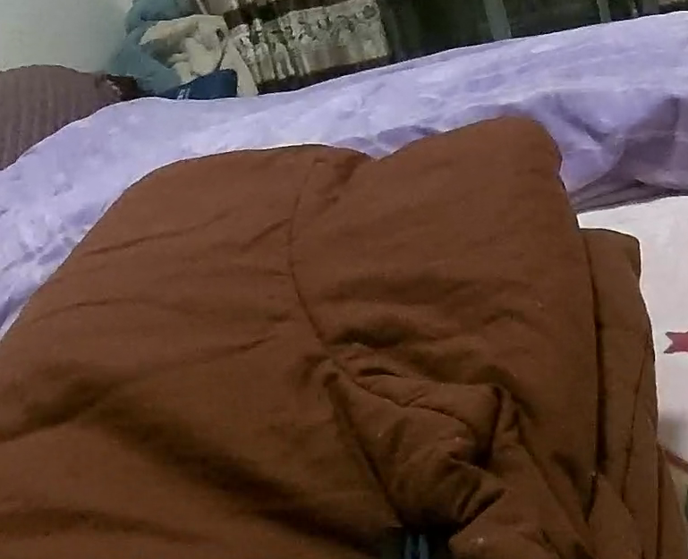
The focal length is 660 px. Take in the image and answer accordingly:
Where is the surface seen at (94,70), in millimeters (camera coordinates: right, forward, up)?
(-1044, 2534, 890)

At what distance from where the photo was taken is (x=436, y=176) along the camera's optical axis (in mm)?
237

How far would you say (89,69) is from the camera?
250.8 cm

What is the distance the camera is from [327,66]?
7.866ft

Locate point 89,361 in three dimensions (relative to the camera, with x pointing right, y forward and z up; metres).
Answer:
(-0.078, 0.191, -0.023)

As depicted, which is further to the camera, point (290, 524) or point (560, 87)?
point (560, 87)

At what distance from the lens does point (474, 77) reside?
2.284 feet

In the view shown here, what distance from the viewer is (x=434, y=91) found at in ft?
2.34

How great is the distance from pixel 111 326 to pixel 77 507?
0.08 meters

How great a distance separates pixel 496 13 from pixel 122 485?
364.2 cm

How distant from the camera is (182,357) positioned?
7.47 inches

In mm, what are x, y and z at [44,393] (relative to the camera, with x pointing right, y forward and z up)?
(-93, 187, -31)

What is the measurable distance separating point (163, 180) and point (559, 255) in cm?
21.0

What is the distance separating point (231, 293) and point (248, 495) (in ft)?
0.28

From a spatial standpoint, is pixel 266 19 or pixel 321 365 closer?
pixel 321 365

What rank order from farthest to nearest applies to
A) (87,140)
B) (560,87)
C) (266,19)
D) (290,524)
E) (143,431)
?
(266,19) → (87,140) → (560,87) → (143,431) → (290,524)

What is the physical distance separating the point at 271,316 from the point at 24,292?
1.762 ft

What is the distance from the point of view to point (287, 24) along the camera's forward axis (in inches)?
92.73

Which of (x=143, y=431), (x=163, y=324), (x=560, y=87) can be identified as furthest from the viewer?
(x=560, y=87)

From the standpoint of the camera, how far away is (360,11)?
92.90 inches

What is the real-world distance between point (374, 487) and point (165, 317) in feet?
0.36

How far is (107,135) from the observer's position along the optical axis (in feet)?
5.22

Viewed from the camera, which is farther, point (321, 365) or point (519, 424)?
point (321, 365)
